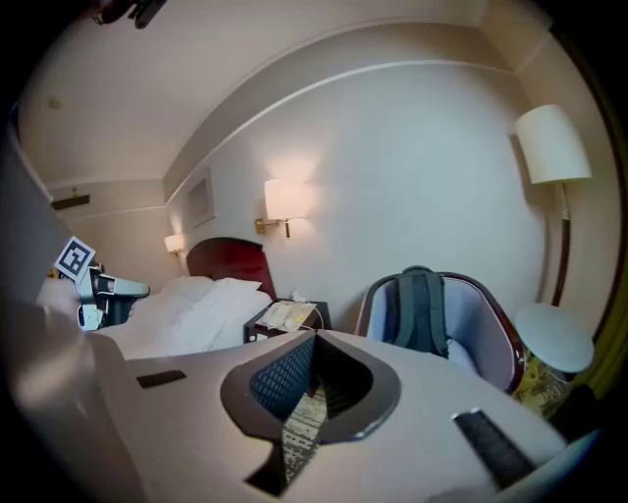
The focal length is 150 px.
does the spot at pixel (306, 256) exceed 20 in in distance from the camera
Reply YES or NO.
YES.
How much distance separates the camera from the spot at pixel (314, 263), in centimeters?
111
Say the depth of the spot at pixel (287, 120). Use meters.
0.88
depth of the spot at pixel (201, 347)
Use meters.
0.67
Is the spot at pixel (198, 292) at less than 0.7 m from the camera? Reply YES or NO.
NO.
